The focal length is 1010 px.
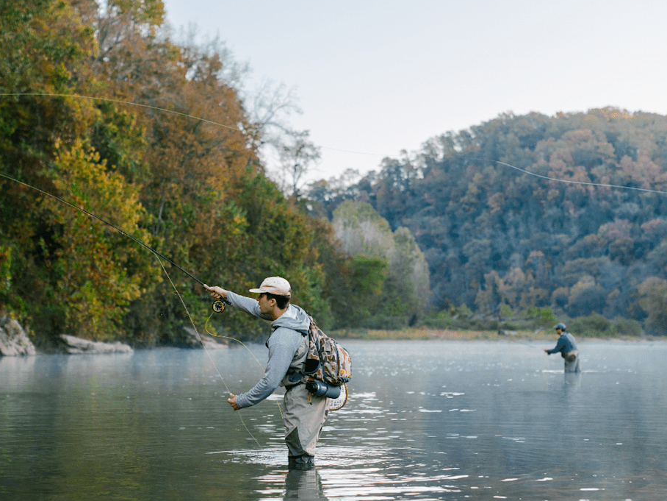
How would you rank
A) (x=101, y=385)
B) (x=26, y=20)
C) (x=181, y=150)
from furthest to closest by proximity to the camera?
1. (x=181, y=150)
2. (x=26, y=20)
3. (x=101, y=385)

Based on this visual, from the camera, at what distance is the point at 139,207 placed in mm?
37497

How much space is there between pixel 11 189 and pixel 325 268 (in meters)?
44.2

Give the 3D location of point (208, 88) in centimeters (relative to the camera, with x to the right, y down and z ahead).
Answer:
(-652, -845, 5285)

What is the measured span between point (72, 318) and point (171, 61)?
1242 centimetres

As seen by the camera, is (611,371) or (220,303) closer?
(220,303)

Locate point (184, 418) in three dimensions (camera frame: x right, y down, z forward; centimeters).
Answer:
(-212, 237, 1420)

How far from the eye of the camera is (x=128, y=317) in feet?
149

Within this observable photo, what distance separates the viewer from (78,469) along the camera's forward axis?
9.12 meters

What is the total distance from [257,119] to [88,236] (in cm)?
2568

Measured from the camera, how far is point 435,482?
28.5 ft

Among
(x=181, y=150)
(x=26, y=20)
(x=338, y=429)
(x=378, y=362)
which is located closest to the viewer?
(x=338, y=429)

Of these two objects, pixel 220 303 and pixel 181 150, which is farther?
pixel 181 150

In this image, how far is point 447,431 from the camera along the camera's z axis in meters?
12.9

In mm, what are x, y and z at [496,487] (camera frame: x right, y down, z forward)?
(1370, 1983, 8450)

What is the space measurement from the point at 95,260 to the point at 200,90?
704 inches

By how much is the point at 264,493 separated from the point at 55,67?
2912 centimetres

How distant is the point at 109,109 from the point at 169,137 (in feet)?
23.8

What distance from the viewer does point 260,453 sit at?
1049 centimetres

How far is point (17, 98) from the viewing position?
112 ft

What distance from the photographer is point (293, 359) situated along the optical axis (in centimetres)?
916

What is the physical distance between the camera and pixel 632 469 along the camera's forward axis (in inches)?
375

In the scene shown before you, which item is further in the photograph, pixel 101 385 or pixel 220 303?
pixel 101 385
